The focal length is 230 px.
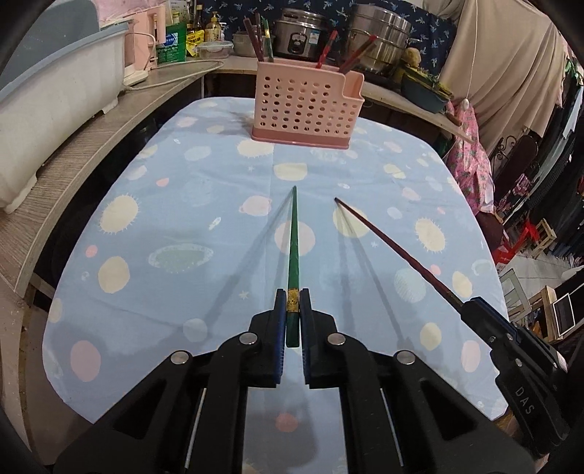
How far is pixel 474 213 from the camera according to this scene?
2.801 ft

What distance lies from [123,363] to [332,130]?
0.451 m

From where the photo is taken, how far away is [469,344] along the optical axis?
204mm

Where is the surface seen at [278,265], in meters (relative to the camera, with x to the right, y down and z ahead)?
(-0.015, 0.031, 0.237)

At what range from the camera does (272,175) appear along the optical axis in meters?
0.318

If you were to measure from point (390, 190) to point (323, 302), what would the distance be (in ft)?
0.764

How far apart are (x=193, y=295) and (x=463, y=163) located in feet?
3.801

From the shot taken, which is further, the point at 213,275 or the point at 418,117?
the point at 418,117

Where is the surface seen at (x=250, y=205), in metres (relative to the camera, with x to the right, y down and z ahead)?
(-0.053, -0.039, 0.280)

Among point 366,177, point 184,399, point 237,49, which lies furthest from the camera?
point 237,49

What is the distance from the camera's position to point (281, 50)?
0.743 m

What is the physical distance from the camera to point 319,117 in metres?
0.344

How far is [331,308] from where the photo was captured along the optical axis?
217 millimetres

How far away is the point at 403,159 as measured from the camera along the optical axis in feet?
1.395

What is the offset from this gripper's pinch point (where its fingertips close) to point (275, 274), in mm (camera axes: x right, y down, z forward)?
(-18, 5, 100)

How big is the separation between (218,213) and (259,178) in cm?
8.3

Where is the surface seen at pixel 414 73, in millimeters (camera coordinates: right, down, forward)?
(494, -662, 626)

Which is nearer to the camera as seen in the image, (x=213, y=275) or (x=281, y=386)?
(x=281, y=386)

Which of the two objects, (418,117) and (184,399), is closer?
(184,399)

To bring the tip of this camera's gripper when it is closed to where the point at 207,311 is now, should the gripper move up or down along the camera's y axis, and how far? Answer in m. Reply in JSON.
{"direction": "down", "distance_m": 0.037}

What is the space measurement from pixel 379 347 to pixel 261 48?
414 millimetres

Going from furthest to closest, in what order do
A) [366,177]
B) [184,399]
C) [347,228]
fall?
[366,177] → [347,228] → [184,399]

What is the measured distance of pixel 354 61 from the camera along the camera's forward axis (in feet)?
0.845

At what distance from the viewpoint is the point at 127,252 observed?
21.1cm

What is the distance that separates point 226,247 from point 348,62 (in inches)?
12.74

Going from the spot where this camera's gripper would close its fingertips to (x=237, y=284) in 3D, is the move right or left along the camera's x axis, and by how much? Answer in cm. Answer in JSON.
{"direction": "left", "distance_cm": 5.6}

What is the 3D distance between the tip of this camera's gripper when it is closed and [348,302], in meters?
0.116
